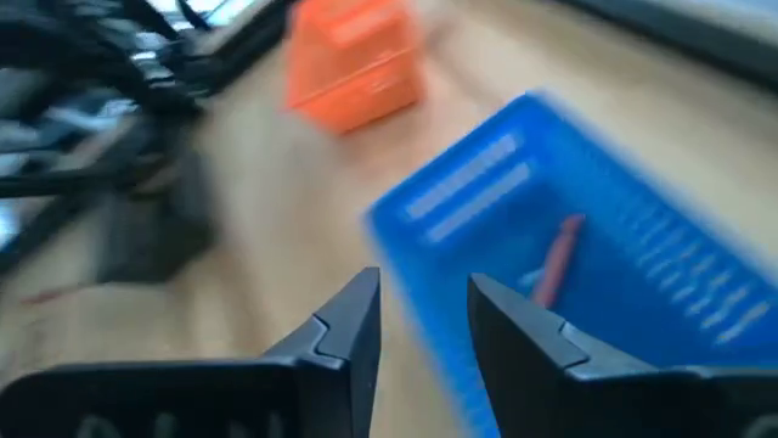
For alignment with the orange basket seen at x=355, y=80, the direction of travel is left.
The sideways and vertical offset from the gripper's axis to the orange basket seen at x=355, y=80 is 4.2 cm left and 4.9 cm up.
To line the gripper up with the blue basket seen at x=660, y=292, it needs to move 11.2 cm right.
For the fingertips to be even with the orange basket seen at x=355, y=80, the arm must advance 21.1 cm.
